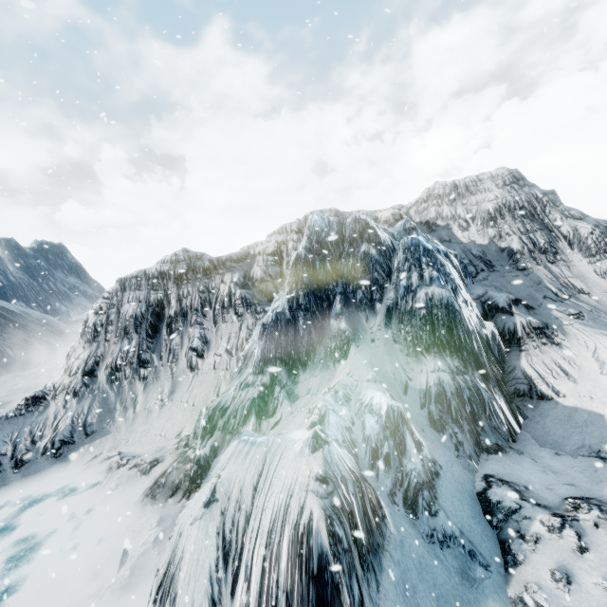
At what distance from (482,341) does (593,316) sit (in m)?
3.07

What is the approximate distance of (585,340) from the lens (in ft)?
20.7

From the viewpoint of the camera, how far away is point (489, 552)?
134 inches

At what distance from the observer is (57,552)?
199 inches

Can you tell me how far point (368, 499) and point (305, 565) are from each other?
3.25 feet

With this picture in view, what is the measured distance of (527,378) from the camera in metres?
5.98

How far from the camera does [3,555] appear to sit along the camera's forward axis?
5.34 metres

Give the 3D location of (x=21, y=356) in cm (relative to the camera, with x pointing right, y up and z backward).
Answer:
(-2205, -411, -2372)

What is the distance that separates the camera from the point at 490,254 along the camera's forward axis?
941cm

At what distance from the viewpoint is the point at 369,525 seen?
11.0 feet

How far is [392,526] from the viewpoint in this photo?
362 cm

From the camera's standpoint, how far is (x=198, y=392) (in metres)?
8.98

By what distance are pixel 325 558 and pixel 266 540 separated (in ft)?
2.55

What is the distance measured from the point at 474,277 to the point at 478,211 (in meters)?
3.04

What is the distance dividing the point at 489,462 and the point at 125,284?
12197 millimetres

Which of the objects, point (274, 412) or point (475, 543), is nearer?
point (475, 543)

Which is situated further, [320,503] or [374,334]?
[374,334]

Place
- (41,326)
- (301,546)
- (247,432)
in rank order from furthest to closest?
1. (41,326)
2. (247,432)
3. (301,546)

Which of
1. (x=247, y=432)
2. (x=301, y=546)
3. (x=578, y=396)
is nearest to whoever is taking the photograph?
(x=301, y=546)

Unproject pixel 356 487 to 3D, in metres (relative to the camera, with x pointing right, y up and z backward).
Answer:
(0.60, -2.10, -3.46)

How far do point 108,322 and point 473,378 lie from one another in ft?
36.9

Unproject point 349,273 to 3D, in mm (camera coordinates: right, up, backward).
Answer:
(1337, 868, -8820)

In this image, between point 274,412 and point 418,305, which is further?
point 418,305
